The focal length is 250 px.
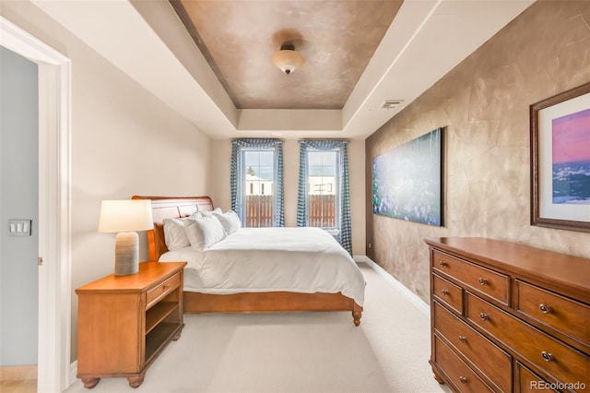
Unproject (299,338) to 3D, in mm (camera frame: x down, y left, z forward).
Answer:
(1369, -40, 2383)

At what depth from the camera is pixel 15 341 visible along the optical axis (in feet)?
5.92

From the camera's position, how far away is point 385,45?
238cm

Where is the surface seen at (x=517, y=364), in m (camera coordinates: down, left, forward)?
(0.79, -1.05, 1.16)

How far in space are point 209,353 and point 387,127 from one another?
153 inches

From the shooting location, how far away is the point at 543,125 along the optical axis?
154 centimetres

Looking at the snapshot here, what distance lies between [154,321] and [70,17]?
2.29 metres

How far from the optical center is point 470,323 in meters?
1.46

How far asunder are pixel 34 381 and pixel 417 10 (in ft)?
12.7

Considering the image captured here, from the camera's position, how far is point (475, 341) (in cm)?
142

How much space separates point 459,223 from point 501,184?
59cm

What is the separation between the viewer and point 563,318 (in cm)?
98

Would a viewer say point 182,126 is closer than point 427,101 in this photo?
No

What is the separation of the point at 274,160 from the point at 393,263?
301 cm

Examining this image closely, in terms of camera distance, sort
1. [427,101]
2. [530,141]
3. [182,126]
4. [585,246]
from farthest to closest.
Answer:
[182,126] → [427,101] → [530,141] → [585,246]

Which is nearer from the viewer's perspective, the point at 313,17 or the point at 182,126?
the point at 313,17

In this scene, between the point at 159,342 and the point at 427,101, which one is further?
the point at 427,101

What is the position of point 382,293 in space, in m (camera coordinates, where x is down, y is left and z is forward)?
(1.37, -1.23, 3.48)

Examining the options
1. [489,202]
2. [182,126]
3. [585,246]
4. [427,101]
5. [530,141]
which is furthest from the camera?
[182,126]

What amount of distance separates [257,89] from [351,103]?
1.49 meters

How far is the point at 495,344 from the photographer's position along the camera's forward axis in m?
1.29

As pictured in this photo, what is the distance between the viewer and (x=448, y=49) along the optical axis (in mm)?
2035

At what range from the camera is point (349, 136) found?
511cm
